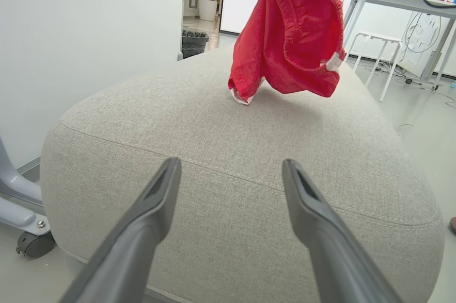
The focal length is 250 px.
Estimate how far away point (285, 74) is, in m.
0.345
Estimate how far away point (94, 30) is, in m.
0.735
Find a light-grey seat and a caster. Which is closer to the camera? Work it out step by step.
Light-grey seat: at (244, 130), depth ≈ 32.6 cm
Caster: at (36, 245), depth ≈ 48.9 cm
Depths: 32.6 < 48.9
Closer to the camera: light-grey seat
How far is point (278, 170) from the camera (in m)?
0.285
